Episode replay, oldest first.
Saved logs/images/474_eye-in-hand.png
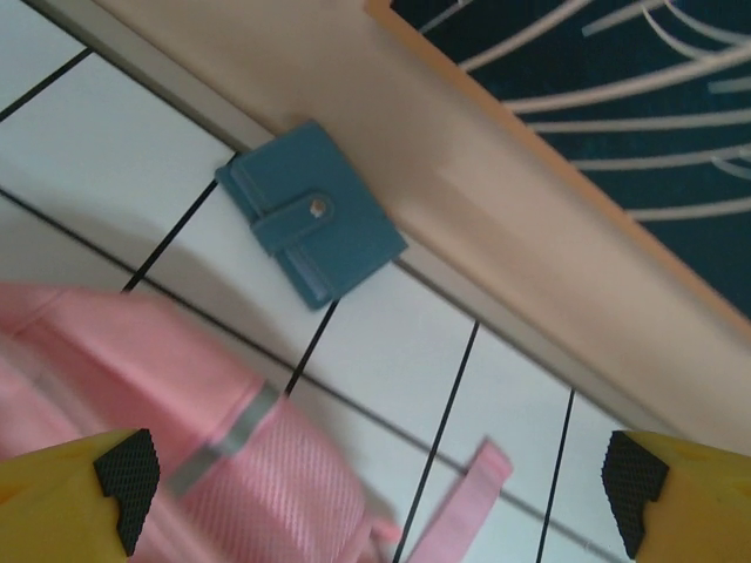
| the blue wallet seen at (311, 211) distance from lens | 28.0 cm |
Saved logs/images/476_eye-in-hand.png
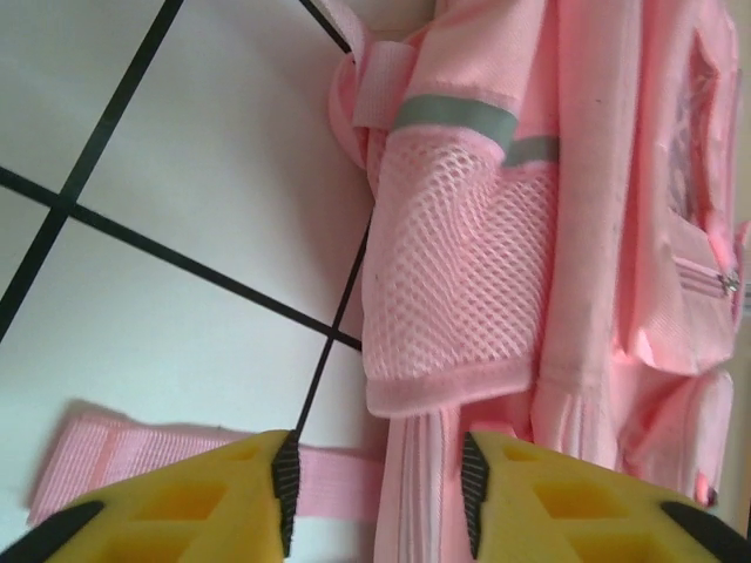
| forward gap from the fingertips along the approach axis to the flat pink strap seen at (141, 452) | 2.7 cm |
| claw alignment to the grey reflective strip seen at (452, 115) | 1.9 cm to the right, 5.8 cm up |
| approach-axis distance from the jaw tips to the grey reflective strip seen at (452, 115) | 6.2 cm |
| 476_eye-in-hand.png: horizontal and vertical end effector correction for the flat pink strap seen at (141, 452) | 6.8 cm to the left, 2.9 cm down |
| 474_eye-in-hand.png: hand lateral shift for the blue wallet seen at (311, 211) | 4.0 cm to the left |
